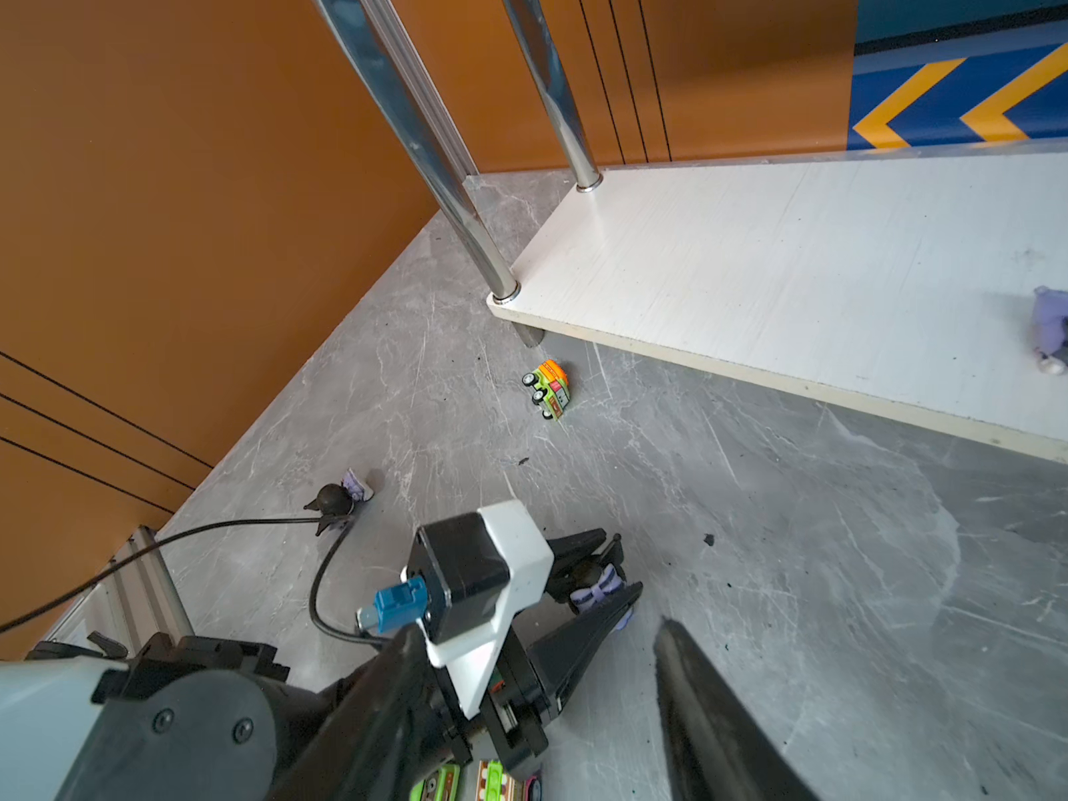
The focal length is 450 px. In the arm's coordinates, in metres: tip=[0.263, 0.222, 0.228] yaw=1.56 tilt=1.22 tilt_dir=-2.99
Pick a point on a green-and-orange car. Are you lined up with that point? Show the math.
Green-and-orange car: at (547, 379)
Spot straight below the gripper: (699, 740)
Offset right in the image: about -0.072 m
Offset up in the image: about 0.251 m
Image right, in the arm's axes = (cos(yaw), sin(yaw)) = (cos(1.56), sin(1.56)) = (0.011, 1.000)
Image up, in the arm's axes = (-sin(yaw), cos(yaw)) = (-1.000, 0.011)
Move = offset right * image right + offset up * image up = -0.072 * (0.011, 1.000) + 0.251 * (-1.000, 0.011) = (-0.252, -0.069) m
New position = tip + move = (0.263, 0.222) + (-0.252, -0.069) = (0.011, 0.153) m
Length of the move = sqrt((-0.252)^2 + (-0.069)^2) = 0.261 m
Lined up (within 0.02 m)? 0.261 >= 0.02, so no
